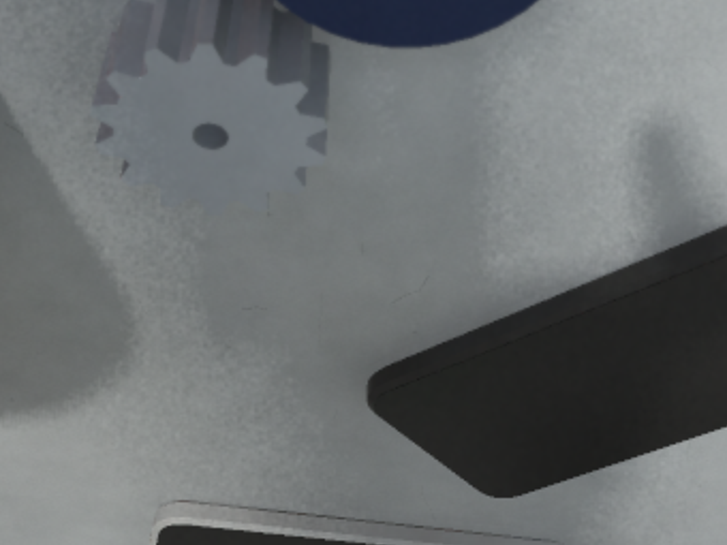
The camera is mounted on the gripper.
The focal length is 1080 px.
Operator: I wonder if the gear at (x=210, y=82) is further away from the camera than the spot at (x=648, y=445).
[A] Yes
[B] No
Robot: [B] No
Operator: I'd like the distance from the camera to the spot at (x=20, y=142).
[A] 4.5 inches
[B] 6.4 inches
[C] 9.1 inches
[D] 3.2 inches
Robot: [C] 9.1 inches
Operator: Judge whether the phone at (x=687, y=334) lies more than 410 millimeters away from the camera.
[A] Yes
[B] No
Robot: [B] No
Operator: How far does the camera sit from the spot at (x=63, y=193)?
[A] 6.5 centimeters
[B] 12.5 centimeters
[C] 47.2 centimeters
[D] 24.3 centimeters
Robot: [D] 24.3 centimeters
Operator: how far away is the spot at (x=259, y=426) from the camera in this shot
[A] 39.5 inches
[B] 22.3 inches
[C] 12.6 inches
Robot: [C] 12.6 inches
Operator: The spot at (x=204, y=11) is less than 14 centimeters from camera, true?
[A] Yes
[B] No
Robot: [B] No
